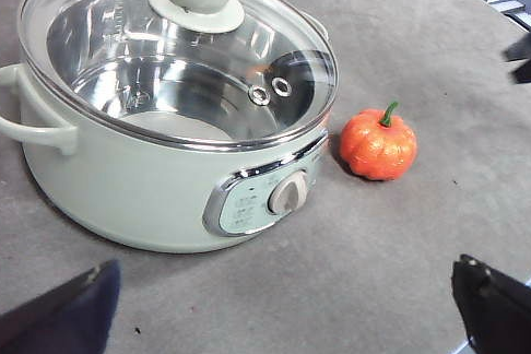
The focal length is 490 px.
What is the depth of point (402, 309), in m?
0.436
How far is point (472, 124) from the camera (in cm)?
67.9
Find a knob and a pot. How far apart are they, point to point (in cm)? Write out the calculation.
Knob: pixel (288, 197), depth ≈ 37.3 cm
Pot: pixel (175, 87), depth ≈ 49.4 cm
Gap across the image ≈ 15.3 cm
Depth gap = 49.4 - 37.3 = 12.1 cm
Total distance = √(gap across the image² + depth gap²) = √(15.3² + 12.1²) = 19.5 cm
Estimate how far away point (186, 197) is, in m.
0.337
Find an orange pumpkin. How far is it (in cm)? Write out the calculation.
Pixel: (379, 144)
Edge pixels: (360, 113), (395, 178)
Apparent size = √((395 - 360)² + (178 - 113)²) = 74 px
Actual size ≈ 8.0 cm
Depth = focal length · actual size / apparent size = 490 · 8.0 / 74 = 53.0 cm
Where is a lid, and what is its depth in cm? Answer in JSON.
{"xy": [240, 52], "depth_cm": 47.7}
